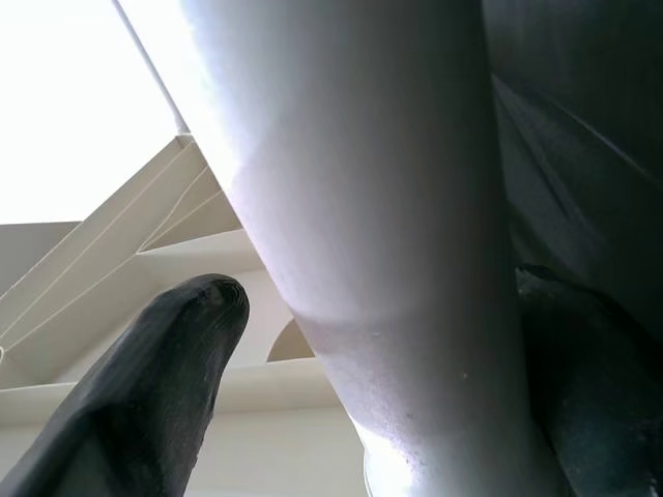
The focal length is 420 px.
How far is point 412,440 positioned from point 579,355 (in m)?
0.031

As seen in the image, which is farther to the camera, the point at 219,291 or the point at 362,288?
the point at 219,291

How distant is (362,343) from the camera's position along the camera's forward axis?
0.211 ft

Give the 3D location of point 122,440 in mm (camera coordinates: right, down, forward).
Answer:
(-28, 27, 57)

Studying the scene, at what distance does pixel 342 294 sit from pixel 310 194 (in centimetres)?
1.6

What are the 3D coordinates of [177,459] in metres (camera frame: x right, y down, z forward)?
(-0.024, 0.034, 0.066)

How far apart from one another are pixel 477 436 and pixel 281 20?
2.76 inches

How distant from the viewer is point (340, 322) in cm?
6.4

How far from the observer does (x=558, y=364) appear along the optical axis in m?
0.069

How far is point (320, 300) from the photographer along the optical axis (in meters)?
0.063

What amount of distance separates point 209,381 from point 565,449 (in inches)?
2.44

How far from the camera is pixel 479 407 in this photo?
0.068 m

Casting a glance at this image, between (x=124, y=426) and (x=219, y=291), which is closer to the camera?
(x=124, y=426)

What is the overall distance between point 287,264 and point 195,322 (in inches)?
0.90

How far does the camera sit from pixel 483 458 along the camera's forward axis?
7.4 cm

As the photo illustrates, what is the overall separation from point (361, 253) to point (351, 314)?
0.011m

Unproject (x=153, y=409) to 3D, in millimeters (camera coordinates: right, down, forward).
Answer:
(-25, 24, 60)

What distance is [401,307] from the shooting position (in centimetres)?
5.9

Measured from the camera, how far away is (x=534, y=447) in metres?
0.077

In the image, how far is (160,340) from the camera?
66mm
